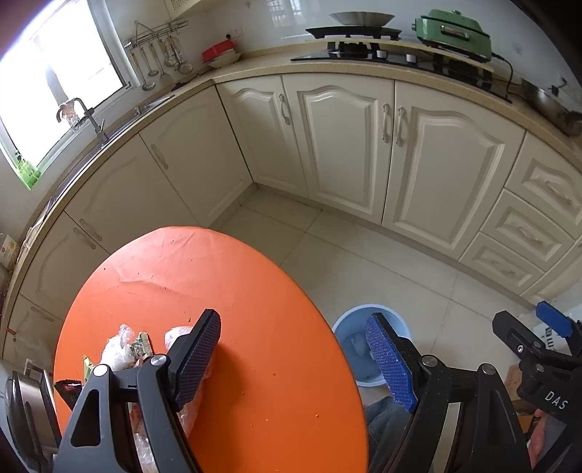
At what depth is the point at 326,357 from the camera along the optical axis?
16.4 centimetres

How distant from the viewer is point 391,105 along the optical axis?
509 millimetres

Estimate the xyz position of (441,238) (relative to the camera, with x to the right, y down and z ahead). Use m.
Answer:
(0.606, -0.071, 0.785)

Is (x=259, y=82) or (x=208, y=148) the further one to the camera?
(x=208, y=148)

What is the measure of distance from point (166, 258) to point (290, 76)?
0.719 meters

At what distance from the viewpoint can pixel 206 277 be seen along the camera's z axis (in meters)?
0.231

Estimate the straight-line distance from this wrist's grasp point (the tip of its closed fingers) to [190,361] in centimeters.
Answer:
6.7

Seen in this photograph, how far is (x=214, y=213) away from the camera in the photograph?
1.146m

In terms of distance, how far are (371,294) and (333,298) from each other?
0.163 m

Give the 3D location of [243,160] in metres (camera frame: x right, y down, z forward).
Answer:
(-0.270, -0.521, 1.144)

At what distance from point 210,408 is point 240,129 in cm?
112.7

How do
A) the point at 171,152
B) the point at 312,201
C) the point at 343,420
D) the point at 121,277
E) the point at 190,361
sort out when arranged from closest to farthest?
the point at 190,361, the point at 343,420, the point at 121,277, the point at 171,152, the point at 312,201

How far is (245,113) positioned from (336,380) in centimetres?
104.9

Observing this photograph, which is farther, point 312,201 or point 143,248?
point 312,201

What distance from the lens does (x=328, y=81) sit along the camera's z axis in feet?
1.809

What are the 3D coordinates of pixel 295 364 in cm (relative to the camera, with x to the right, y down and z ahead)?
(0.2, 8.5, 16.6)

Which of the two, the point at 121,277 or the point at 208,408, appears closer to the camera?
the point at 208,408

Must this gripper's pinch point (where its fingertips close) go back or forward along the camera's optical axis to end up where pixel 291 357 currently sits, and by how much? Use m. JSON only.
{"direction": "forward", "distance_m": 0.039}

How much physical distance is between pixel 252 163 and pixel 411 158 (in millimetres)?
843

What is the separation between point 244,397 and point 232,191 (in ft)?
3.837

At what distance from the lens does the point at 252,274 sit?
220mm

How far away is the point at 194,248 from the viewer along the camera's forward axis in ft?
0.848

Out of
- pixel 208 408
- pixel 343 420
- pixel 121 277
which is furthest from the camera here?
pixel 121 277

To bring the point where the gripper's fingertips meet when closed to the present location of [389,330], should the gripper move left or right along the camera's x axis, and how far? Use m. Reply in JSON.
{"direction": "right", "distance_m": 0.045}

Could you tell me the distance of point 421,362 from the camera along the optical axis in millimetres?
71

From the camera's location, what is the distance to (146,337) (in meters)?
0.201

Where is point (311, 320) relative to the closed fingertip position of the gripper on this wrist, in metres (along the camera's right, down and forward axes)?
(0.016, 0.018, 0.053)
